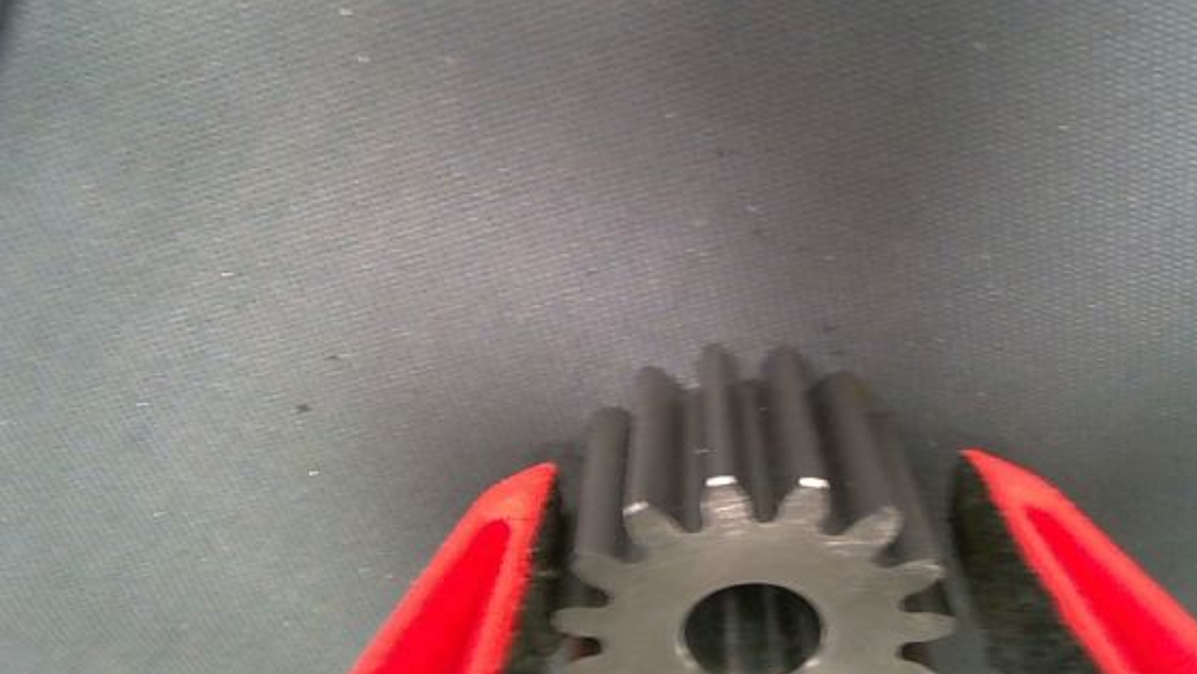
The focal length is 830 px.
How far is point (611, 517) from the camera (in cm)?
8.1
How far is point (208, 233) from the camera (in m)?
0.09
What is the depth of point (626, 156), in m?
0.09
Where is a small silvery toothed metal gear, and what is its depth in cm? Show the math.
Position in the image: (756, 553)
Endpoints: (587, 584), (927, 519)
Apparent size = √((927 - 587)² + (584 - 519)²) = 346 px
Actual size ≈ 3.4 cm
Distance from the camera = focal length × actual size / apparent size = 830 × 3.4 / 346 = 8.2 cm
